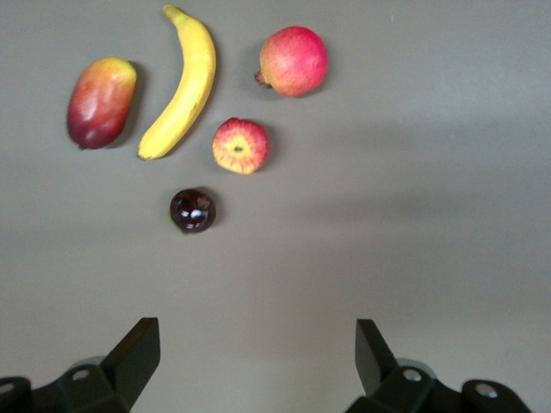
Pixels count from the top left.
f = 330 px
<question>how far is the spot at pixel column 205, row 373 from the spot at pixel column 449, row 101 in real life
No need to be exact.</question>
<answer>approx 55cm</answer>
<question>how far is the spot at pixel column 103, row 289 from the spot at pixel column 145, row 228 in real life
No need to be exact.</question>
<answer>approx 13cm</answer>
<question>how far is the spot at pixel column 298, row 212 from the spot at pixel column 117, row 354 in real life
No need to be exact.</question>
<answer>approx 37cm</answer>
